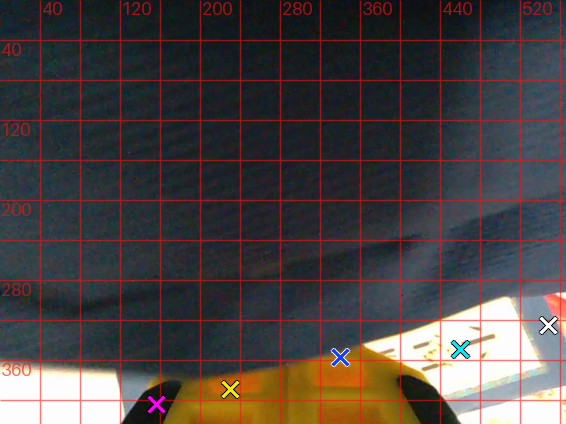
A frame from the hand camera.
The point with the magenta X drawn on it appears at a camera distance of 57 millimeters.
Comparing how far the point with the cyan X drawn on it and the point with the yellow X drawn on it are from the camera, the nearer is the point with the yellow X drawn on it.
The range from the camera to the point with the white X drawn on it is 140 millimeters.
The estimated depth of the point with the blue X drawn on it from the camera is 72 millimeters.
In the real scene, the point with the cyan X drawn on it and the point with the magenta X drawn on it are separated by 129 millimeters, point to point.
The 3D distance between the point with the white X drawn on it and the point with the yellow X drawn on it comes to 143 millimeters.
